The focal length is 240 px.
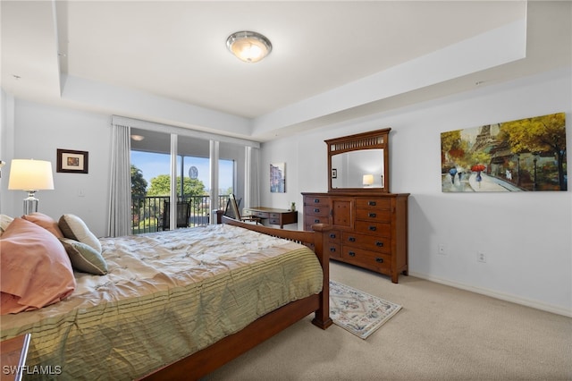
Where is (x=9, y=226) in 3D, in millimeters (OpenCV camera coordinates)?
(-1528, 200, 1300)

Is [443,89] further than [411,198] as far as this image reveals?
No

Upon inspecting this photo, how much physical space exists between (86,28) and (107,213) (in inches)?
97.1

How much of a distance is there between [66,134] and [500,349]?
5293mm

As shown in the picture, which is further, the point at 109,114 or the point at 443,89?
the point at 109,114

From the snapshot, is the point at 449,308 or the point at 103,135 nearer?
the point at 449,308

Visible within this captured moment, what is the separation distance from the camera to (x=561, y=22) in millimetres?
1652

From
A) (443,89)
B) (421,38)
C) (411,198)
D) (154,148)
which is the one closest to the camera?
(421,38)

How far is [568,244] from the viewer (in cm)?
221

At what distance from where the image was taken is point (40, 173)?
7.75ft

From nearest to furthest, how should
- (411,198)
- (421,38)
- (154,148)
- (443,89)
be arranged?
(421,38) → (443,89) → (411,198) → (154,148)

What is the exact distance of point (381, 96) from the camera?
2.90 meters

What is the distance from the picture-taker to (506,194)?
252 centimetres

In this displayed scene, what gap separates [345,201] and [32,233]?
125 inches

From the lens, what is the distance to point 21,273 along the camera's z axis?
967mm

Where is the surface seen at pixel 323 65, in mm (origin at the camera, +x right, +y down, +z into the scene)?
(443, -1456, 2748)

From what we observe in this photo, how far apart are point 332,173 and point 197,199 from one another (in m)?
2.67

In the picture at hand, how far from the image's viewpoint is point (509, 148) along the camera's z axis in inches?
97.4

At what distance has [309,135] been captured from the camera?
4.58m

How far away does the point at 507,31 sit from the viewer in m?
2.07

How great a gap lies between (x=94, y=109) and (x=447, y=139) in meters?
4.72

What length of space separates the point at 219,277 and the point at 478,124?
125 inches

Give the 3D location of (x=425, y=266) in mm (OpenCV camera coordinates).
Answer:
(1844, 996, 3104)
